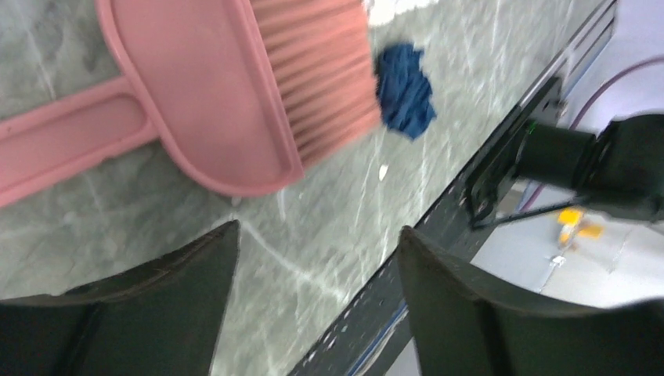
<question>As a shutter curtain closes across the frame starting from the left, which is hidden last, the pink dustpan or the handle?</question>
<answer>The pink dustpan</answer>
<question>Turning the image 90 degrees clockwise, in which half would the pink dustpan land, top or bottom?</question>
<answer>Top</answer>
<question>Hit the handle sideways toward the farthest side edge of the frame. Which way is that, right or left?</question>
<answer>Right</answer>
